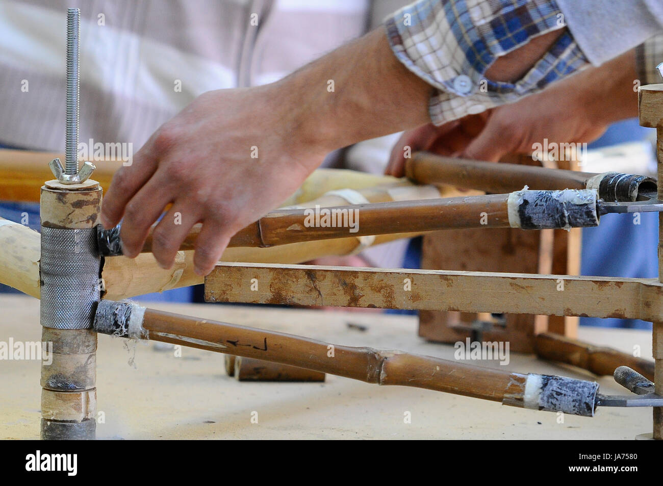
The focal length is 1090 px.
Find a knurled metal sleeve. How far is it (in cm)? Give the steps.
Position in the image: (69, 278)
Edge pixels: (68, 328), (69, 230)
Size in pixels = √((69 − 68)² + (328 − 230)²) = 98 px
Actual size ≈ 7.4 cm
Depth = focal length × actual size / size in pixels = 1090 × 7.4 / 98 = 82.3 cm
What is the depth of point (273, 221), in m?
0.825
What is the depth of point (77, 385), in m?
0.823
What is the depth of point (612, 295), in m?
0.790
